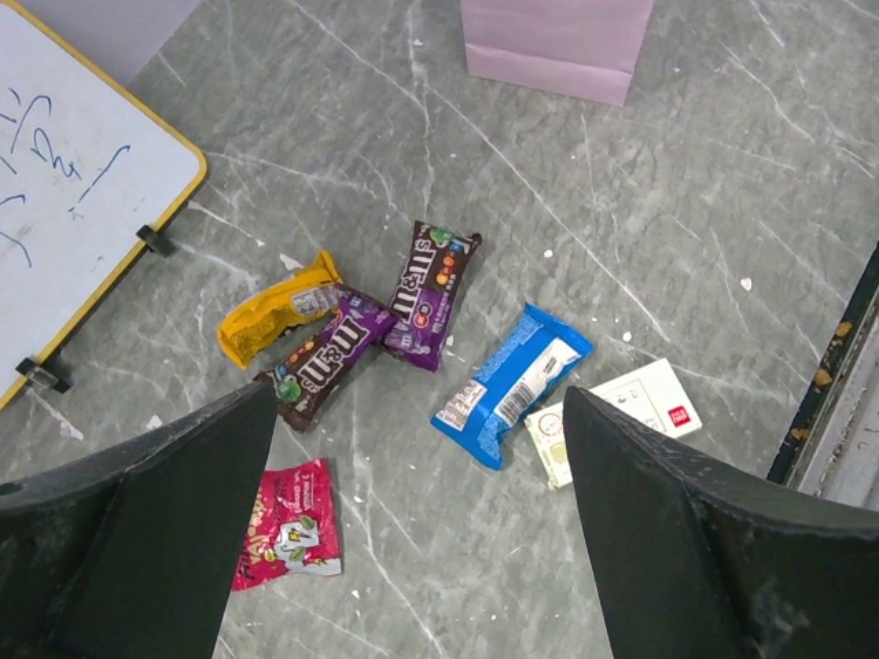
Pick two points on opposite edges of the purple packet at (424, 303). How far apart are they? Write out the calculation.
Actual span ≈ 11.2 cm
Edges: (406, 359), (449, 230)
Span in pixels = sqrt((449 - 406)^2 + (359 - 230)^2) = 136 px
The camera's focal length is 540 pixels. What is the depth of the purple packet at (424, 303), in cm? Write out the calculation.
Distance from the camera = focal length * actual span / span in pixels = 540 * 11.2 / 136 = 44.5 cm
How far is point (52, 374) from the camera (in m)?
0.45
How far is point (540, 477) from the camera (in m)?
0.41
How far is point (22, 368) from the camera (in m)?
0.44
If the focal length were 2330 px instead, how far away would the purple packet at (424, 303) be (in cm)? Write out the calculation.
Distance from the camera = focal length * actual span / span in pixels = 2330 * 11.2 / 136 = 191.9 cm
